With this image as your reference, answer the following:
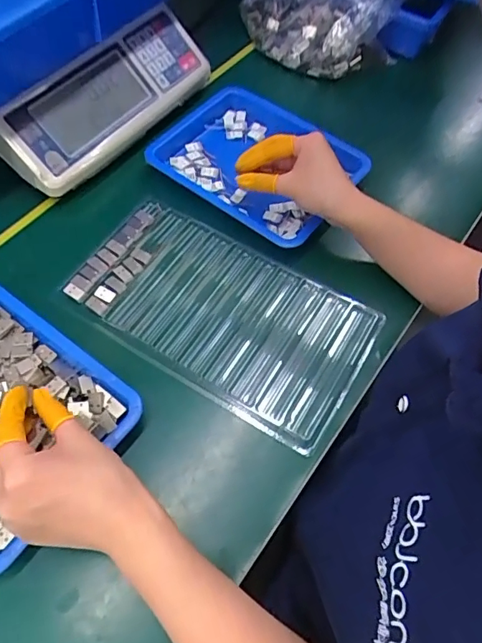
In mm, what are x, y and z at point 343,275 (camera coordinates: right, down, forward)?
(108, -49, 517)

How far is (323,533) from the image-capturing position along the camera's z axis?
1.023 feet

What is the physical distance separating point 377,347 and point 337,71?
0.399m

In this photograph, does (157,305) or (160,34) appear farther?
(160,34)

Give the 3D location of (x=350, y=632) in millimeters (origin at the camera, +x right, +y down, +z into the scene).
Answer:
(54, 154, 244)

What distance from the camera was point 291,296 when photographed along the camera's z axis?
1.652ft

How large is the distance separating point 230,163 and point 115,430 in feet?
1.124

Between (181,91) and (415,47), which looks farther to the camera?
(415,47)

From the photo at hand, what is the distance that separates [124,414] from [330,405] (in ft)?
0.603

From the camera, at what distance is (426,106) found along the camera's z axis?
2.494 feet

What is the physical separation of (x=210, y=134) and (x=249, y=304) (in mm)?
242

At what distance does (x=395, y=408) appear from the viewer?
0.307 m

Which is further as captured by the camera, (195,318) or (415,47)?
(415,47)

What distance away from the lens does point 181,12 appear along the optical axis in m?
0.641

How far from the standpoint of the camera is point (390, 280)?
0.511 meters

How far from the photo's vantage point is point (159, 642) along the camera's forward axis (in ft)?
1.178

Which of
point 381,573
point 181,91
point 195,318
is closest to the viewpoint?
point 381,573

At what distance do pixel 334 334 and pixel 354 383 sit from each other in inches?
2.10

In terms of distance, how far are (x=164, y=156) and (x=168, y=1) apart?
19.4 centimetres

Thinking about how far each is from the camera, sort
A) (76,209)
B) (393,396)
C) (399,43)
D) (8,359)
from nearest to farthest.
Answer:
(393,396) → (8,359) → (76,209) → (399,43)

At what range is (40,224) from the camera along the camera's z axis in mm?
540

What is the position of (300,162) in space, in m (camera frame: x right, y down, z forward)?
(0.058, -0.154, 0.478)

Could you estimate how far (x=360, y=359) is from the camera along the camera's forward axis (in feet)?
1.541
